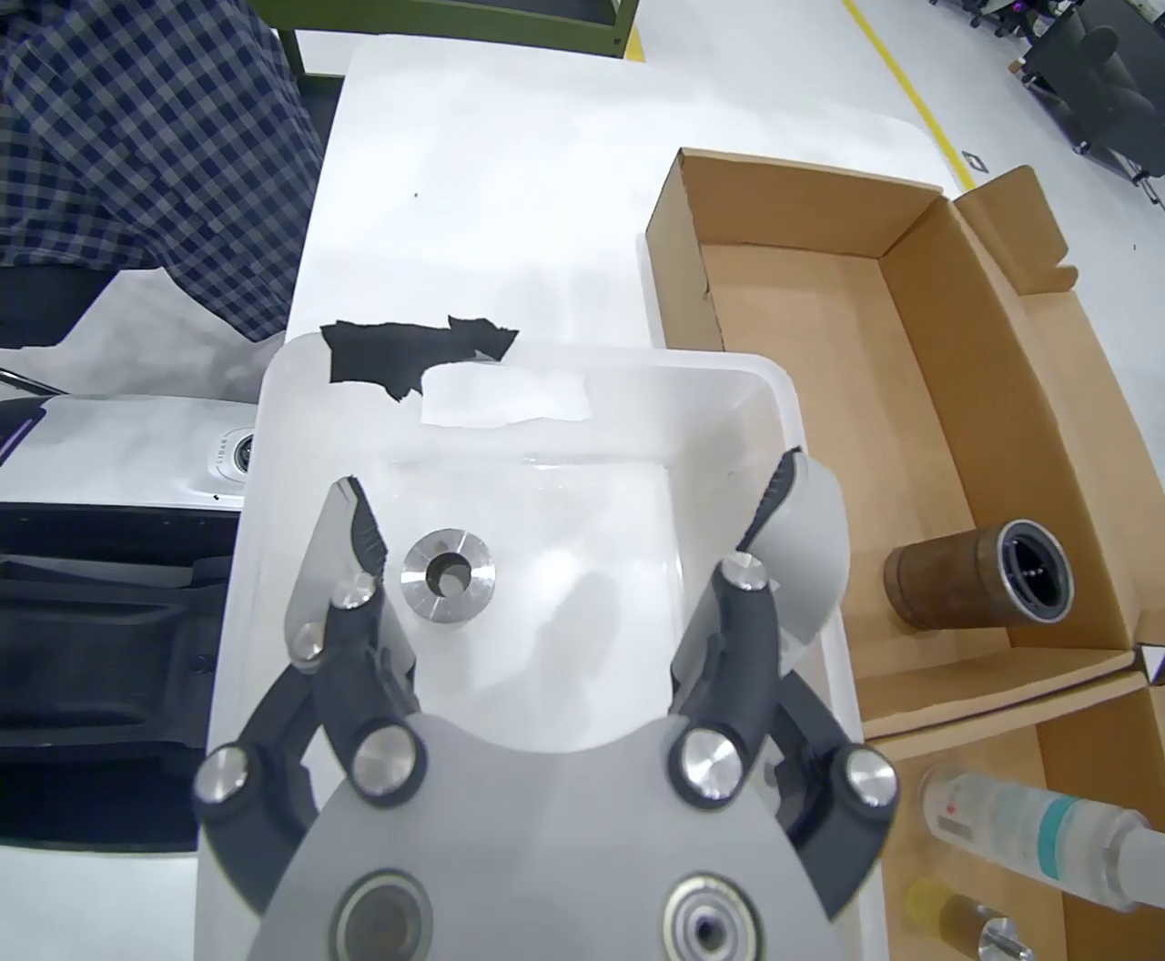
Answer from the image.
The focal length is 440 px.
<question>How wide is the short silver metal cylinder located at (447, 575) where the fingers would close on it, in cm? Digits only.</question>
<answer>3.8</answer>
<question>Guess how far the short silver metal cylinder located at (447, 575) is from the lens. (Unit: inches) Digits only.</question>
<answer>7.2</answer>
